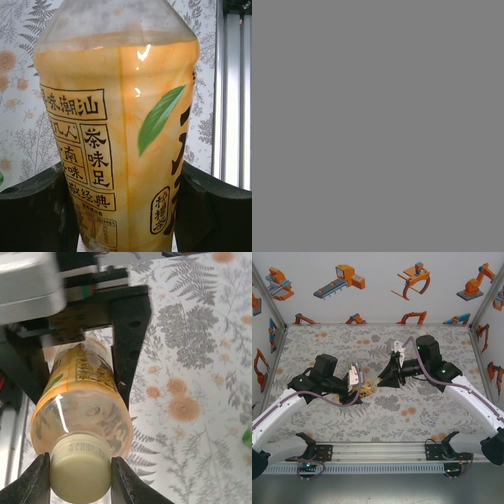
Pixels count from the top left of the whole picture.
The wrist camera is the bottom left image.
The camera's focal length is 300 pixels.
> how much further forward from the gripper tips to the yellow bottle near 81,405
About 3.8 centimetres
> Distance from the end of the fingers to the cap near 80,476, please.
About 3.5 centimetres
